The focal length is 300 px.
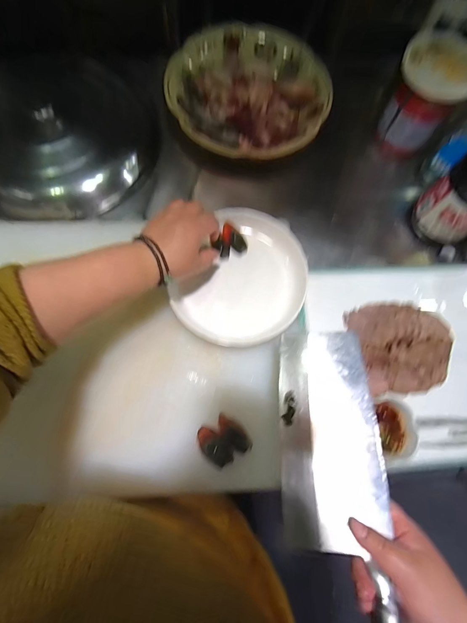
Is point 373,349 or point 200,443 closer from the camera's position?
point 200,443

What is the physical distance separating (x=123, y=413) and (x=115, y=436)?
30 millimetres

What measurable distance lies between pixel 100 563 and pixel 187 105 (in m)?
0.577

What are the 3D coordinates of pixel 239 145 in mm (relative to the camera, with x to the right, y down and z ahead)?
(10, -280, 500)

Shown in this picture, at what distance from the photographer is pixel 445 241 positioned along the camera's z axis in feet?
1.639

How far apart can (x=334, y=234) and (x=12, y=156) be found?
2.089 ft

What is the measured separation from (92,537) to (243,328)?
273 millimetres

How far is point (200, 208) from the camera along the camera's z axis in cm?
36.8

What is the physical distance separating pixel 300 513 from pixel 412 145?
25.23 inches

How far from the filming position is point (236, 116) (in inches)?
20.00

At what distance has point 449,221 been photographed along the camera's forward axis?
0.463 metres

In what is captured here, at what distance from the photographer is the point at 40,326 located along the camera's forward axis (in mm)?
255

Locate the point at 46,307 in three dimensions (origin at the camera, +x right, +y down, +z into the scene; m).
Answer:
(-0.162, -0.003, 0.257)

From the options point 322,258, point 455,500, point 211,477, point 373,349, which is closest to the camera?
point 211,477

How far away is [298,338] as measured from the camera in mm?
351

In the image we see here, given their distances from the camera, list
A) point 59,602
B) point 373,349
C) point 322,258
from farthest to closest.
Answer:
point 322,258 → point 373,349 → point 59,602

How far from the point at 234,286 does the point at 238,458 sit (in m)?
0.236

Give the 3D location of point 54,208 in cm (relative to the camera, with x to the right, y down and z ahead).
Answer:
(-33.1, -18.9, 54.8)

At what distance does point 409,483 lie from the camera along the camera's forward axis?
1.283 meters

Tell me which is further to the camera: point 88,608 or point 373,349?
point 373,349

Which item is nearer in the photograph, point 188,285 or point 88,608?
point 88,608

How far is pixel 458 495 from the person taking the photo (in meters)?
1.156

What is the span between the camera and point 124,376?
0.414 metres
